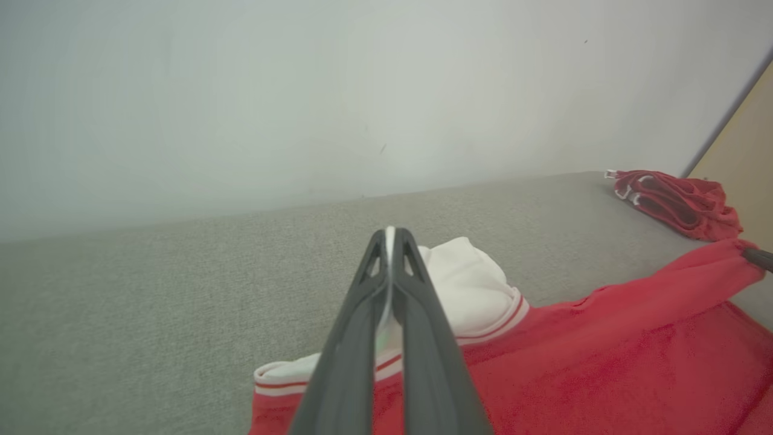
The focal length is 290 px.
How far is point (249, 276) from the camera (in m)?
0.224
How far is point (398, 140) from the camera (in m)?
0.493
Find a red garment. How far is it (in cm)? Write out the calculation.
Location: (683, 201)
Edge pixels: (670, 225), (679, 178)
Span in pixels = √((679 - 670)² + (225 - 178)²) = 48 px
Real span ≈ 6.5 cm
Distance from the camera = focal length · real span / span in pixels = 290 · 6.5 / 48 = 39.3 cm
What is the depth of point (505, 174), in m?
0.642
